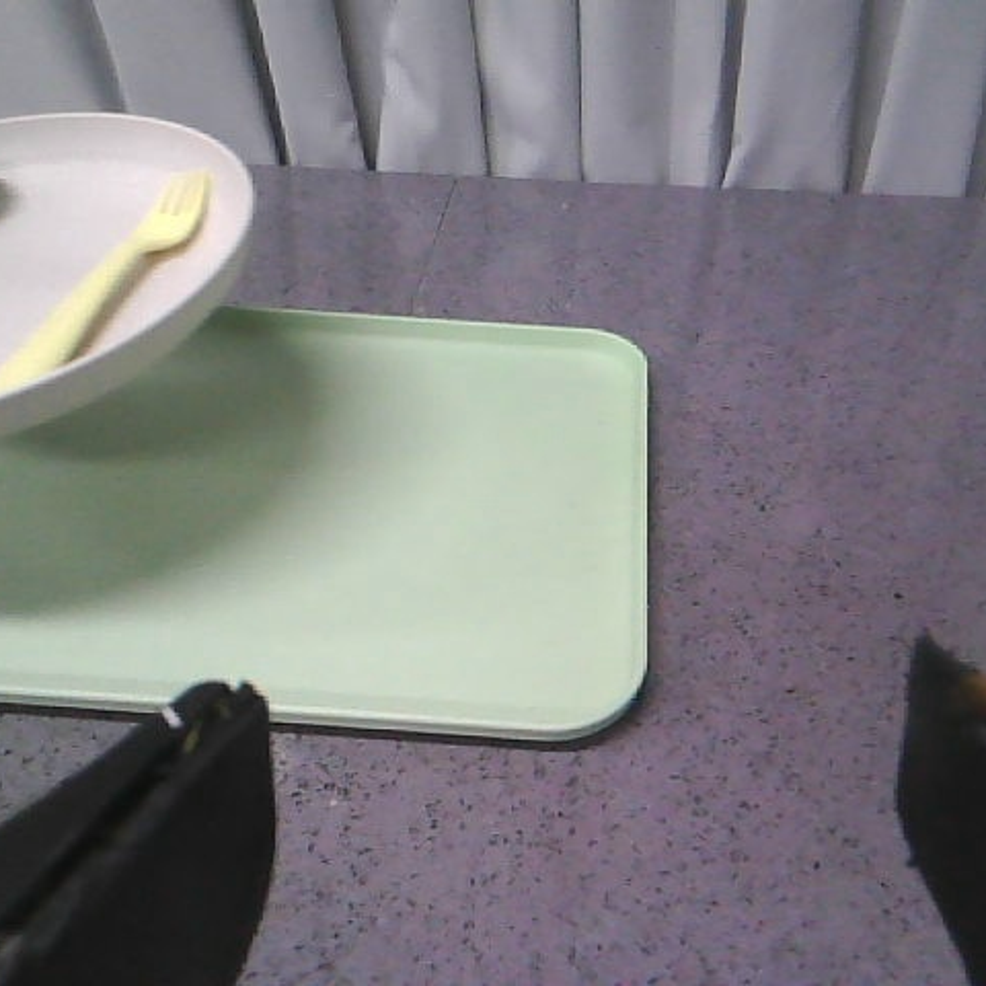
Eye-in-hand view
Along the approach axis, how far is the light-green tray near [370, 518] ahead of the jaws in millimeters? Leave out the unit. 298
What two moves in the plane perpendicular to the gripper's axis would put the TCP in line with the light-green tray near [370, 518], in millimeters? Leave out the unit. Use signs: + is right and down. -85, 100
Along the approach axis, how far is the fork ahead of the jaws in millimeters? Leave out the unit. 368
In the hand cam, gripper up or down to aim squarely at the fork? up
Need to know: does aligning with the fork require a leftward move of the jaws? yes
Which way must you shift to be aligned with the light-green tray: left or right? left
